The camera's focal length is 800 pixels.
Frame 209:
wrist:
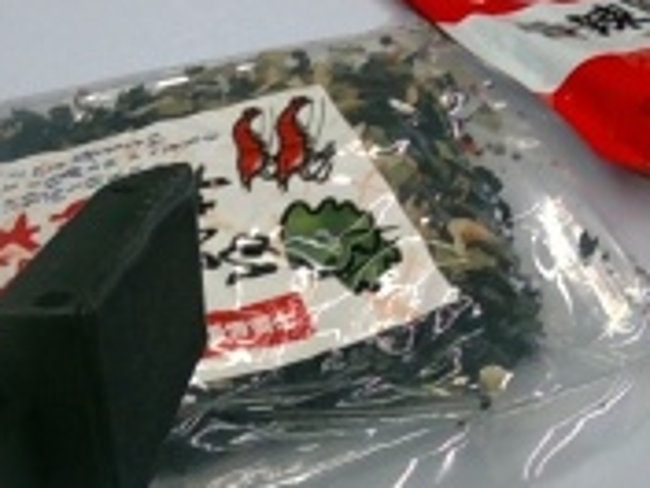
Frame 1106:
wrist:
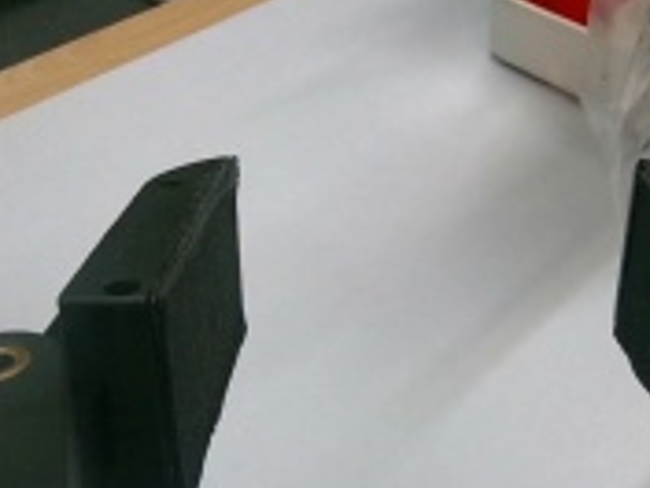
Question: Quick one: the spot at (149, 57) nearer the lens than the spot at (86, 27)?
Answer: yes

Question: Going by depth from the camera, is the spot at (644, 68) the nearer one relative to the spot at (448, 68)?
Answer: yes

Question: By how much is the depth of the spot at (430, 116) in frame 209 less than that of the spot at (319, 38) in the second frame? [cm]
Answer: 26.8 centimeters

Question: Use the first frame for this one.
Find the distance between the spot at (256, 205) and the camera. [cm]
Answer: 21.8 centimeters

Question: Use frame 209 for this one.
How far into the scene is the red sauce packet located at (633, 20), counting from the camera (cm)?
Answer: 30.6 centimeters

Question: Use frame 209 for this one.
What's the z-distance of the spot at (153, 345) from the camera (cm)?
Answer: 9.2 centimeters

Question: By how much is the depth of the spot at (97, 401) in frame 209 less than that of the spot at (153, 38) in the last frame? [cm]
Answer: 46.9 centimeters

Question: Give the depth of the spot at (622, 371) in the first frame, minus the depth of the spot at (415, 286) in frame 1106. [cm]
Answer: -16.6 centimeters

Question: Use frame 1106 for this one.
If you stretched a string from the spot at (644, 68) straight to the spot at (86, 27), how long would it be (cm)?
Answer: 173.6 centimeters

